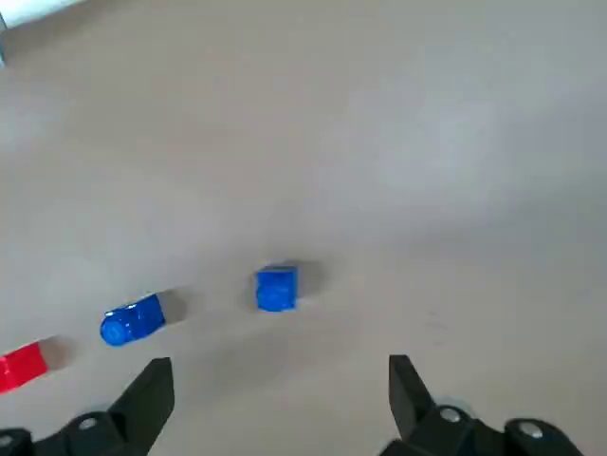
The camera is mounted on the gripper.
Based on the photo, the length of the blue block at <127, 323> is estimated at 5.7 cm.
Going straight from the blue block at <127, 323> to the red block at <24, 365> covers 14.1 cm.
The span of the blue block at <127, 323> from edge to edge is 3.1 cm.
